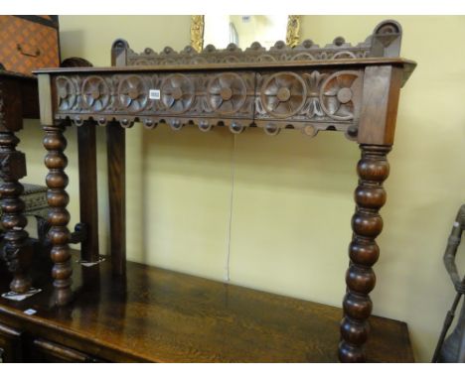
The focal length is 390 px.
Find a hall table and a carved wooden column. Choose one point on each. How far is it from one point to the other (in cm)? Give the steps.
Hall table: at (235, 106), depth: about 103.2 cm
Carved wooden column: at (369, 204), depth: about 95.5 cm
Gap in the image plane: about 41.3 cm
Depth gap = 103.2 - 95.5 = 7.7 cm
Distance = sqrt(gap in the image plane^2 + depth gap^2) = sqrt(41.3^2 + 7.7^2) = 42.0 cm
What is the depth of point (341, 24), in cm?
128.8
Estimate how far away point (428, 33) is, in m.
1.203
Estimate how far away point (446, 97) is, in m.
1.204
